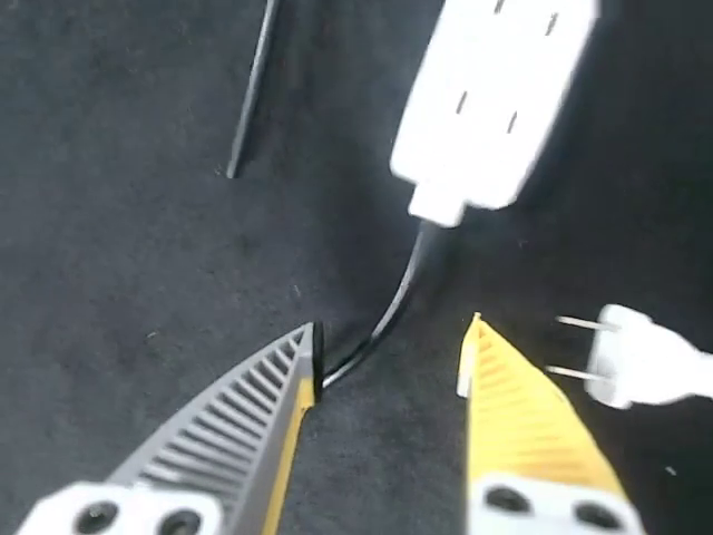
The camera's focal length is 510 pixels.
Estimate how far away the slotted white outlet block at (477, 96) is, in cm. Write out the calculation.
Actual size ≈ 3.2 cm
Edge pixels: (418, 74), (553, 126)
Size in the image = √((553 − 418)² + (126 − 74)²) = 145 px
Depth = focal length × actual size ÷ size in the image = 510 × 3.2 ÷ 145 = 11.3 cm
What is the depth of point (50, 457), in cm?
15.9
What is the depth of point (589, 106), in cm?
12.8
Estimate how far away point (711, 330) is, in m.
0.13
